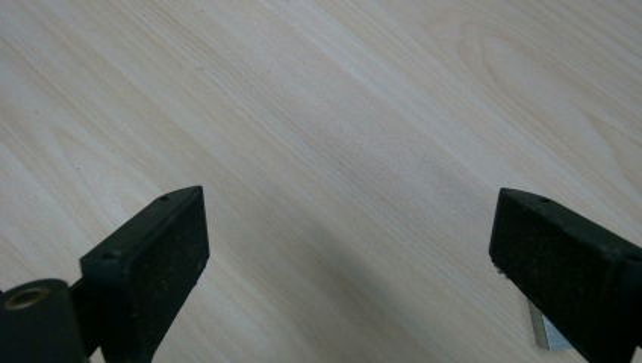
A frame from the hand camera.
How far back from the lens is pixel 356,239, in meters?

I'd say 0.157 m.

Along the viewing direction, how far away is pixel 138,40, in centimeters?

17.7 cm from the camera.

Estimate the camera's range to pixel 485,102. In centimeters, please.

Approximately 17.5 cm.

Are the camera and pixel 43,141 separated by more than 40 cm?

No

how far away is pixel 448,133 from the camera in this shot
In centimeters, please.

Looks like 17.0 cm.

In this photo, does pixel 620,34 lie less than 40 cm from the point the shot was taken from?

Yes

